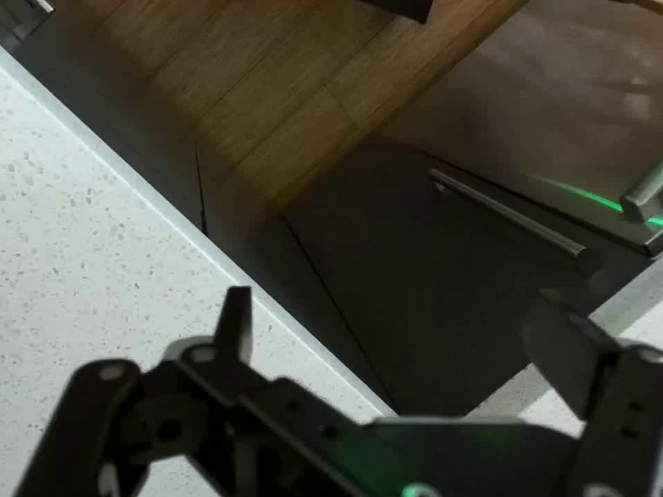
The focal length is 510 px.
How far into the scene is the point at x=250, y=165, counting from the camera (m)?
~1.331 m
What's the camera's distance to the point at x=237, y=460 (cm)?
~9.5 cm
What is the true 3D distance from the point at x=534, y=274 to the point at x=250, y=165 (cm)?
~89.4 cm
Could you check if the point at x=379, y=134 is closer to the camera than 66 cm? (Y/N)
N
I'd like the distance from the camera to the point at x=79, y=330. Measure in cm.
~31.2 cm
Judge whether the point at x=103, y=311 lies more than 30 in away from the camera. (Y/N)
N
